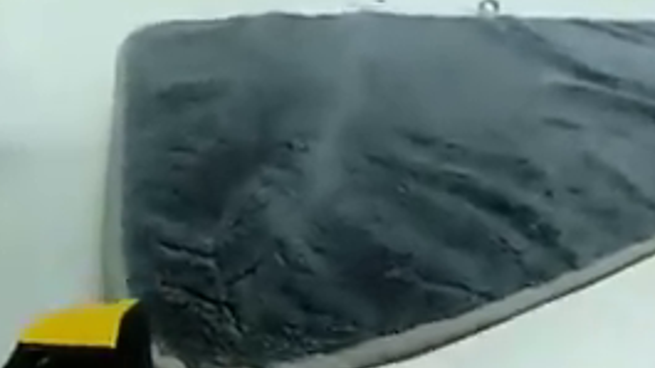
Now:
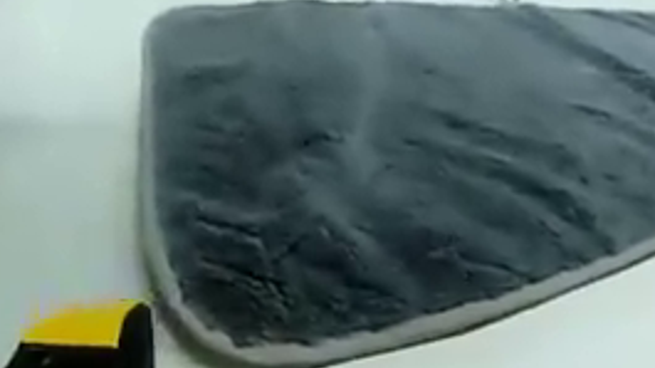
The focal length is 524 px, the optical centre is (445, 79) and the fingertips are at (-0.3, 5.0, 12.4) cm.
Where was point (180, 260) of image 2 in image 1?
[141, 284]
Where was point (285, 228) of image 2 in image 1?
[241, 250]
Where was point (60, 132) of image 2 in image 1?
[32, 154]
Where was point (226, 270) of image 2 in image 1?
[181, 293]
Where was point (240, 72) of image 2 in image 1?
[216, 90]
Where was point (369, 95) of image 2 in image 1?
[341, 111]
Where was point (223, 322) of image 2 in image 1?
[176, 347]
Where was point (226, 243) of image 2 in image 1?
[182, 266]
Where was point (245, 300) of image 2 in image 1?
[198, 324]
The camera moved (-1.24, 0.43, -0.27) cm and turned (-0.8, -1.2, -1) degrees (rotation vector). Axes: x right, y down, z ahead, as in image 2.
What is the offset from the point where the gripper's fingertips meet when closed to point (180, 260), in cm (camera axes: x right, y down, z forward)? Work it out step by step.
Same point in image 1: (141, 284)
Lens distortion: too large to triangulate
Estimated depth ~ 15.9 cm
Right of the camera ~ -9.3 cm
Down from the camera ~ 6.4 cm
Offset = (right, down, depth) - fingertips = (-9.3, 6.4, 15.9) - (-0.3, 5.0, 12.4) = (-9.0, 1.4, 3.5) cm
Is that point where the fingertips would close? no
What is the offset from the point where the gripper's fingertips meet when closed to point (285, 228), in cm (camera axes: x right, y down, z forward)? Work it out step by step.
Same point in image 1: (241, 250)
Lens distortion: too large to triangulate
Estimated depth ~ 18.5 cm
Right of the camera ~ -6.0 cm
Down from the camera ~ 5.6 cm
Offset = (right, down, depth) - fingertips = (-6.0, 5.6, 18.5) - (-0.3, 5.0, 12.4) = (-5.7, 0.6, 6.1) cm
Is that point where the fingertips would close? no
